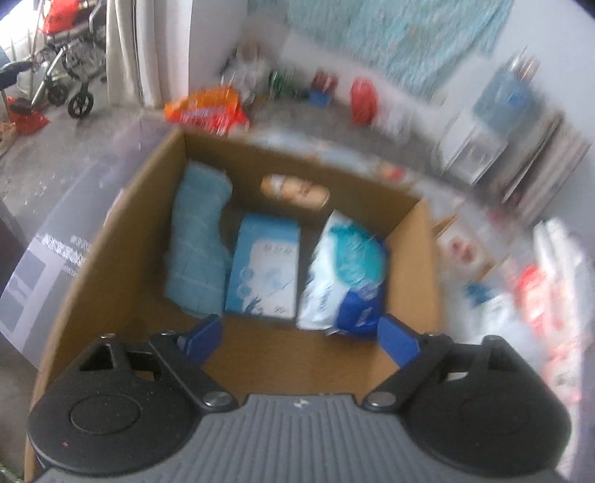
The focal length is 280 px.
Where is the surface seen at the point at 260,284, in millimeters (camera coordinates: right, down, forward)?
(-42, 32, 299)

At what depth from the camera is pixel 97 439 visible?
0.037 meters

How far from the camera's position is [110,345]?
0.253ft

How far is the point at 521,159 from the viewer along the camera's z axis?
122.8 cm

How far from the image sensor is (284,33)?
124.3cm

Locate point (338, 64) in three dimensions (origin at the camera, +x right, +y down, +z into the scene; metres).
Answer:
(0.232, -1.110, 1.341)

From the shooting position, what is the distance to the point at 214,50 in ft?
3.605

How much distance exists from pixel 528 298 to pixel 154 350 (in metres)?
0.564

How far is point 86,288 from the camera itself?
151 mm

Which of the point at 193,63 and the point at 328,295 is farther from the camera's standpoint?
the point at 193,63

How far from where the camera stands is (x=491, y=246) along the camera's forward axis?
46.1 cm

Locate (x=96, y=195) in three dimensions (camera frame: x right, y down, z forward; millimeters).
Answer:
(-335, -97, 367)

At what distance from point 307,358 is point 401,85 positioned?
163.1 cm

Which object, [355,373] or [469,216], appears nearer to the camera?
[355,373]

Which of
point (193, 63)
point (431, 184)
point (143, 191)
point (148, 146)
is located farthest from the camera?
point (193, 63)

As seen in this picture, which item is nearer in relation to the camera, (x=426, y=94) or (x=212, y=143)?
(x=212, y=143)

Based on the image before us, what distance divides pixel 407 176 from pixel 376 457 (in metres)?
0.539

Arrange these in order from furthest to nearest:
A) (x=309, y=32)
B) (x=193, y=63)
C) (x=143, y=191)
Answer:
(x=309, y=32)
(x=193, y=63)
(x=143, y=191)

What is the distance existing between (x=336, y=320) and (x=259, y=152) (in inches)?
7.72

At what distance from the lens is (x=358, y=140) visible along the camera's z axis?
1.358 m

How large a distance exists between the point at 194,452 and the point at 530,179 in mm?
2037

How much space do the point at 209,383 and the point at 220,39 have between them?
1580mm

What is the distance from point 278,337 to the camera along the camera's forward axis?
0.924 feet
